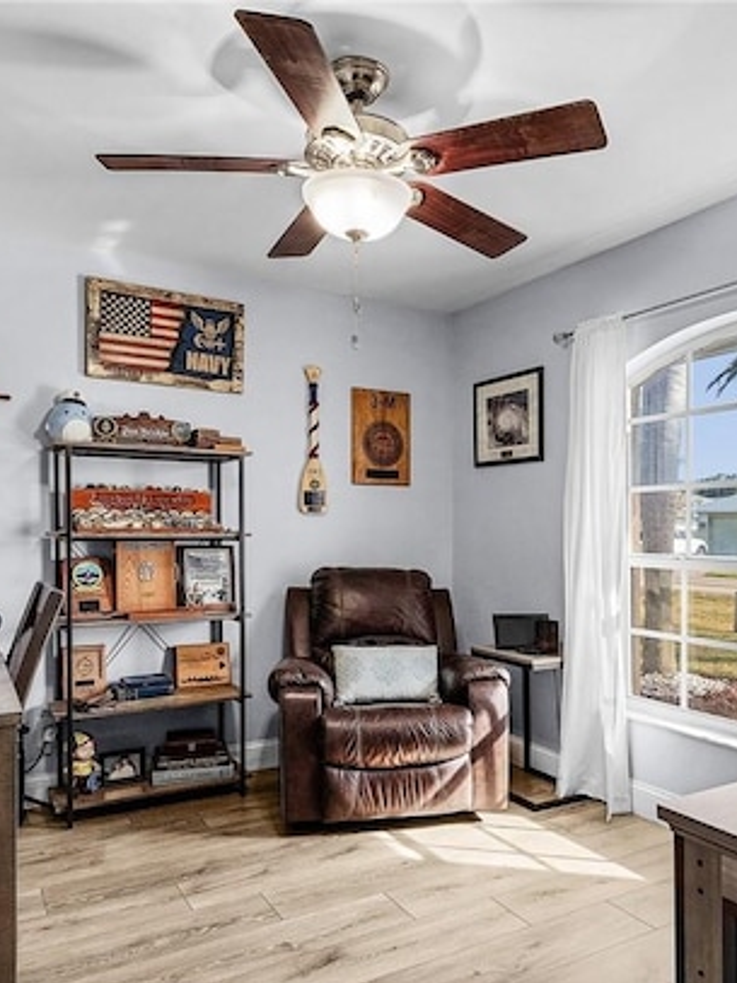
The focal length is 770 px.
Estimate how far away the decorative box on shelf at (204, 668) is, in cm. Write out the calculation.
Edges: (171, 666), (232, 666)
True size ≈ 29.7 cm
Apparent size = 232 - 171 = 61 px
Distance = focal length · true size / apparent size = 770 · 29.7 / 61 = 374.9 cm
